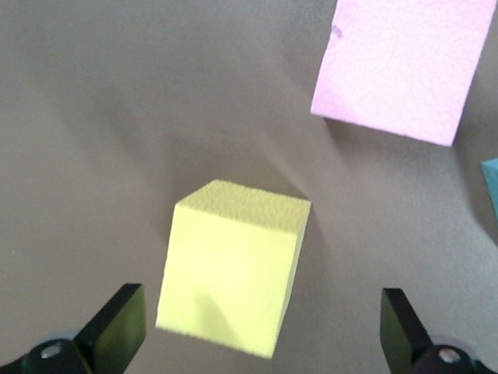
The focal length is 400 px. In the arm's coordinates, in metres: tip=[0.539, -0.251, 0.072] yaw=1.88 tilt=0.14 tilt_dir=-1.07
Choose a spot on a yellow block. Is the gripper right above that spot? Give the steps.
Yellow block: pixel (236, 234)
Going straight down, the gripper lands at: (271, 289)
Gap right in the picture ~ -0.015 m
Gap up in the picture ~ 0.025 m
Picture right, in the arm's axes = (cos(yaw), sin(yaw)) = (cos(1.88), sin(1.88)) = (-0.304, 0.953)
Picture up, in the arm's axes = (-sin(yaw), cos(yaw)) = (-0.953, -0.304)
Move = gap right * picture right + gap up * picture up = -0.015 * (-0.304, 0.953) + 0.025 * (-0.953, -0.304) = (-0.019, -0.022) m
Target = tip + move = (0.539, -0.251) + (-0.019, -0.022) = (0.520, -0.273) m
Distance to move = sqrt((-0.019)**2 + (-0.022)**2) = 0.029 m
Lined up (within 0.02 m)? 0.029 >= 0.02, so no
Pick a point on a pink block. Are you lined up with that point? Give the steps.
Pink block: pixel (406, 37)
Going straight down, the gripper lands at: (271, 289)
Gap right in the picture ~ 0.058 m
Gap up in the picture ~ 0.109 m
Picture right, in the arm's axes = (cos(yaw), sin(yaw)) = (cos(1.88), sin(1.88)) = (-0.304, 0.953)
Picture up, in the arm's axes = (-sin(yaw), cos(yaw)) = (-0.953, -0.304)
Move = gap right * picture right + gap up * picture up = 0.058 * (-0.304, 0.953) + 0.109 * (-0.953, -0.304) = (-0.122, 0.022) m
Target = tip + move = (0.539, -0.251) + (-0.122, 0.022) = (0.417, -0.229) m
Distance to move = sqrt((-0.122)**2 + 0.022**2) = 0.124 m
Lined up (within 0.02 m)? 0.124 >= 0.02, so no
